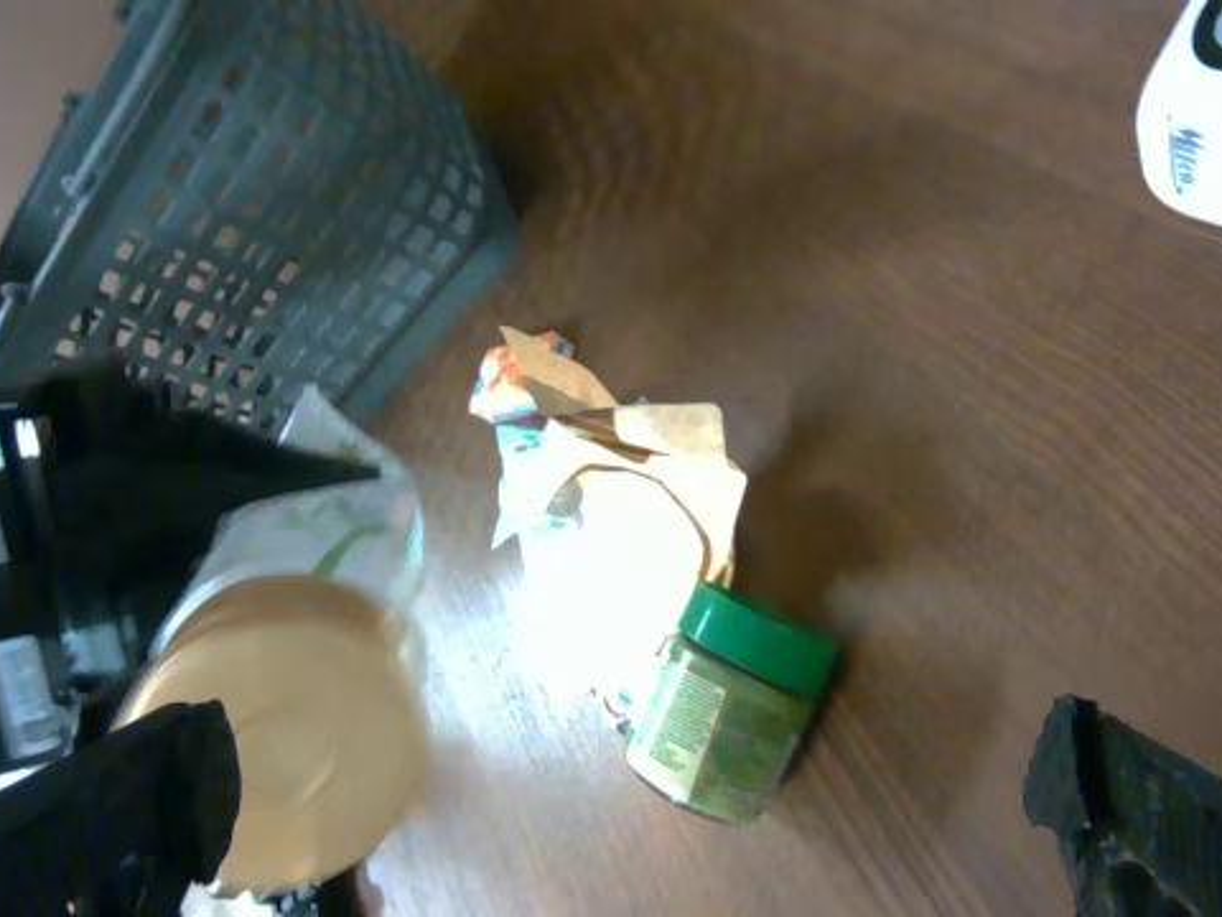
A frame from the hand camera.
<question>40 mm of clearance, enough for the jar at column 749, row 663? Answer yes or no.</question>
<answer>No.</answer>
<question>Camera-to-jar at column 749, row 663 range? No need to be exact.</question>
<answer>329 mm.</answer>
